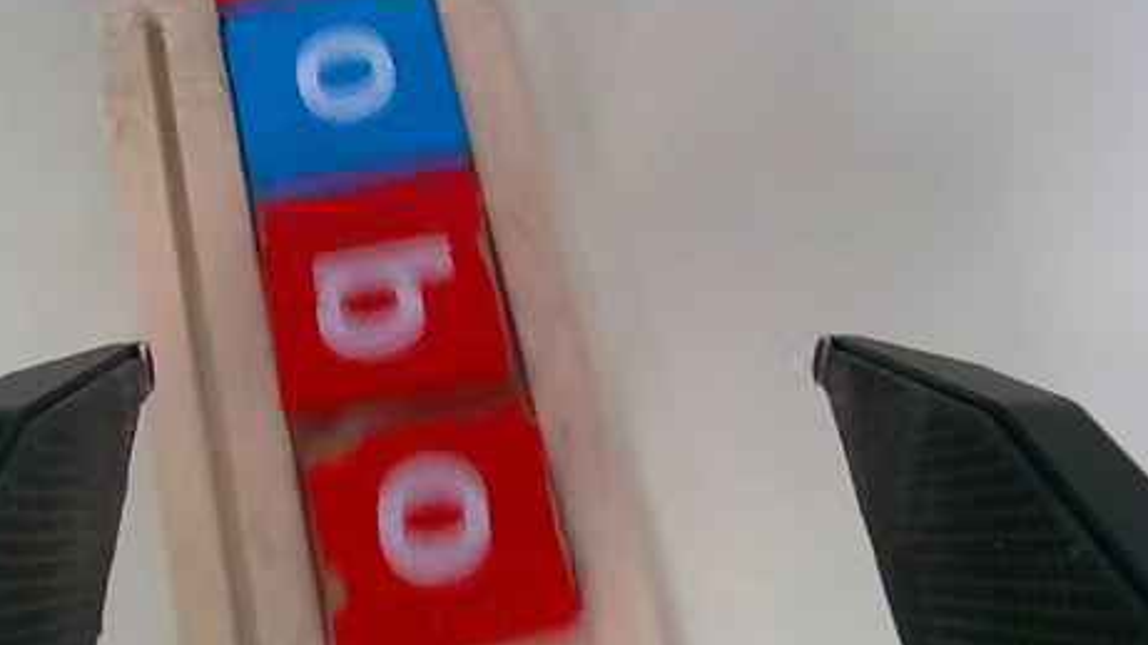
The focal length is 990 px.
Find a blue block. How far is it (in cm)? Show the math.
Pixel: (347, 103)
Opposite edges: (238, 105), (447, 61)
Span in pixels = √((447 - 238)² + (105 - 61)²) = 214 px
Physical span ≈ 3.1 cm
Depth = focal length × physical span / span in pixels = 990 × 3.1 / 214 = 14.3 cm
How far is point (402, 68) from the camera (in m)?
0.140
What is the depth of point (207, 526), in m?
0.132
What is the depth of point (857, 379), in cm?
9.6
